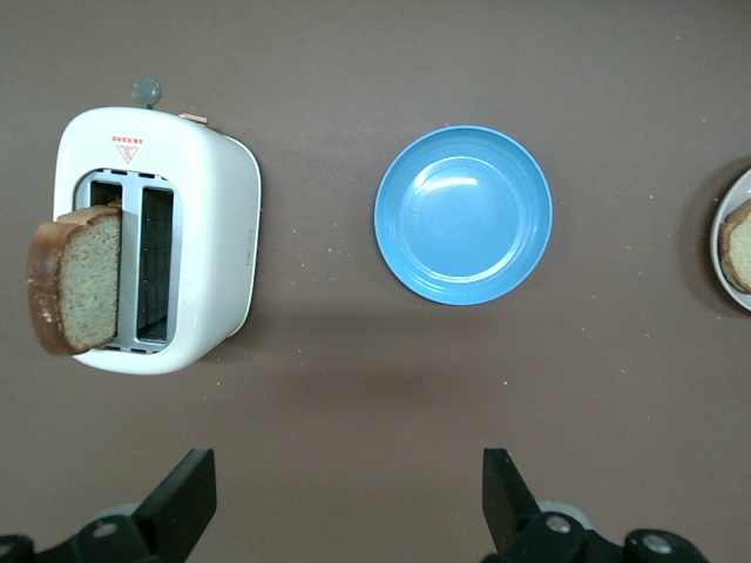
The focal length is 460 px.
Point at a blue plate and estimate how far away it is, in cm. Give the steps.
Pixel: (462, 202)
Edges: (374, 215), (552, 215)
Apparent span = 552 − 374 = 178 px
Actual span ≈ 19.7 cm
Depth = focal length × actual span ÷ apparent span = 460 × 19.7 ÷ 178 = 50.9 cm
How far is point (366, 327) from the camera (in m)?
0.548
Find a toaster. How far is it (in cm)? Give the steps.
Pixel: (185, 181)
Edges: (157, 110), (157, 373)
Apparent span = 373 − 110 = 263 px
Actual span ≈ 21.6 cm
Depth = focal length × actual span ÷ apparent span = 460 × 21.6 ÷ 263 = 37.8 cm
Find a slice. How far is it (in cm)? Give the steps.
Pixel: (74, 255)
Edges: (73, 211), (73, 353)
Apparent span = 353 − 211 = 142 px
Actual span ≈ 10.3 cm
Depth = focal length × actual span ÷ apparent span = 460 × 10.3 ÷ 142 = 33.4 cm
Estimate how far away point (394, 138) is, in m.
0.514
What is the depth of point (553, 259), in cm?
54.0
